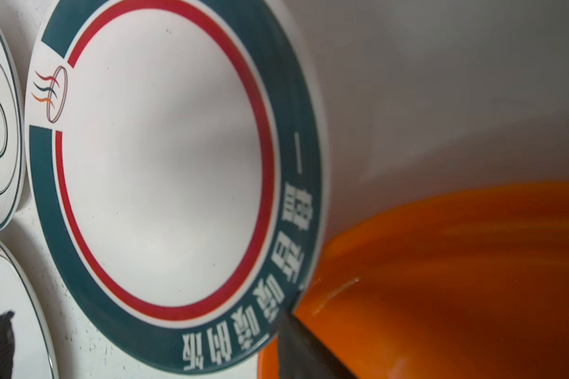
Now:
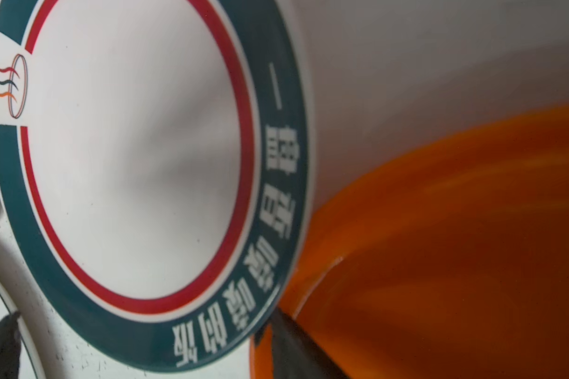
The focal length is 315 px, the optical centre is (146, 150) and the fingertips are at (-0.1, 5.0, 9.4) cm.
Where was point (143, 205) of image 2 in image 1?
[164, 218]
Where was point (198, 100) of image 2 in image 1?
[226, 136]
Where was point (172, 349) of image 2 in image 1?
[180, 353]
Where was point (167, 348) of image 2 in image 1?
[175, 352]
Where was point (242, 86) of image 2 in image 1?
[268, 138]
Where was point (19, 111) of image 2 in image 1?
[56, 116]
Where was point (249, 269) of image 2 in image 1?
[257, 300]
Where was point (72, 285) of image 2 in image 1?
[90, 280]
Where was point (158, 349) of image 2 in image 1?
[166, 351]
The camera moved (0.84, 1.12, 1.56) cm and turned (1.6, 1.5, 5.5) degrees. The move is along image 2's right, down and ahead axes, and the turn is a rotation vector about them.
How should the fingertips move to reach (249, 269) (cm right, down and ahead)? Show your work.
Same point in image 1: (257, 300)
Lens distortion: small, but non-square pixels can throw off triangulation
Depth ~ 9.5 cm
Right of the camera ~ 3.1 cm
Down from the camera ~ 3.4 cm
From the fingertips = (right, down, depth) - fingertips = (3.1, 3.4, 9.5) - (-0.1, 5.0, 9.4) = (3.2, -1.6, 0.1) cm
Between the fingers? maybe
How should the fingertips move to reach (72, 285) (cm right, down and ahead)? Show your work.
Same point in image 1: (90, 280)
Lens distortion: small
Corrected for the turn = (90, 280) rotated by (-1.6, -1.5, -5.5) degrees = (94, 296)
Disparity in x = 94 - 72 = 22 px
Pixels from centre = 94 - 146 = -52 px
Depth = (focal length * move right - pixels from centre * move ahead) / disparity = (315 * 0.84 - (-52) * 1.56) / 22 = (264.6 - (-81.12)) / 22 = 345.72 / 22 = 15.7 cm
Right of the camera ~ -3.7 cm
Down from the camera ~ 6.3 cm
From the fingertips = (right, down, depth) - fingertips = (-3.7, 6.3, 15.7) - (-0.1, 5.0, 9.4) = (-3.6, 1.3, 6.3) cm
Between the fingers? no
